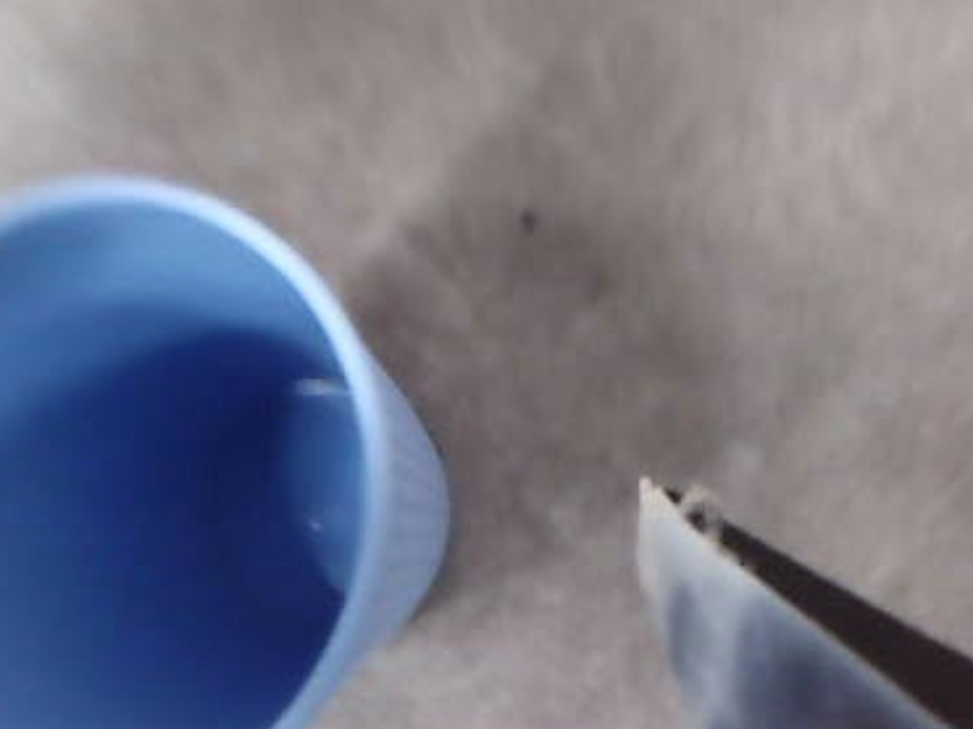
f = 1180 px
teleop check: sideways distance from claw to the blue cup @ (193, 475)?
Answer:
left by 0.027 m
How far ahead, along the approach direction, is the blue cup @ (193, 475) from the gripper fingers?
Answer:
0.100 m
